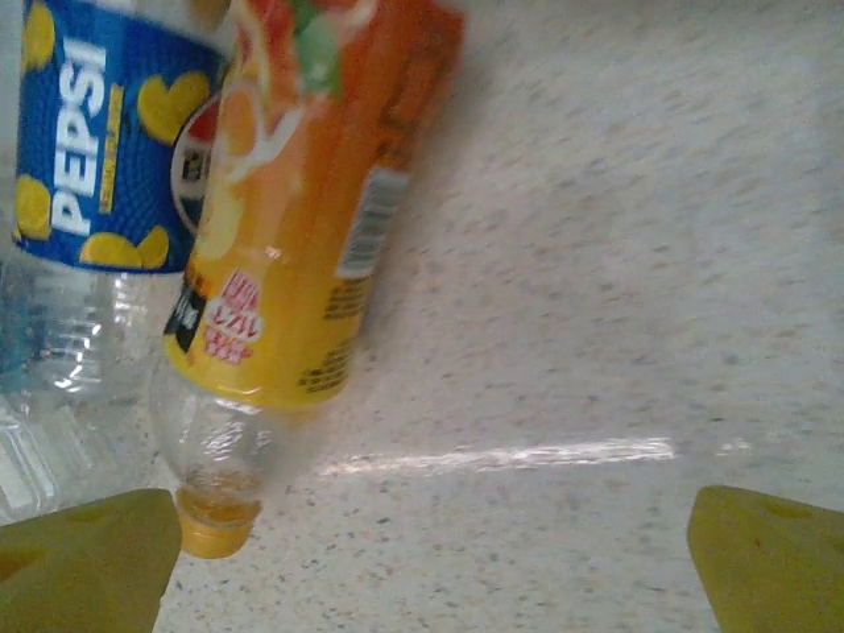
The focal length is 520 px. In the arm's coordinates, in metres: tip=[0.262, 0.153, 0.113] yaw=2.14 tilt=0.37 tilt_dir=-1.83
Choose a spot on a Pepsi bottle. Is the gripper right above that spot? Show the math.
Pepsi bottle: at (79, 224)
Spot straight below the gripper: (501, 364)
Offset right in the image ≈ -0.122 m
Offset up in the image ≈ 0.052 m
Image right, in the arm's axes = (cos(yaw), sin(yaw)) = (cos(2.14), sin(2.14)) = (-0.539, 0.842)
Image up, in the arm's axes = (-sin(yaw), cos(yaw)) = (-0.842, -0.539)
Move = offset right × image right + offset up × image up = -0.122 × (-0.539, 0.842) + 0.052 × (-0.842, -0.539) = (0.022, -0.131) m
Goal = tip + move = (0.262, 0.153) + (0.022, -0.131) = (0.284, 0.022) m
Distance to move = √(0.022² + (-0.131)²) = 0.133 m
Lined up (within 0.02 m)? 0.133 ≥ 0.02, so no
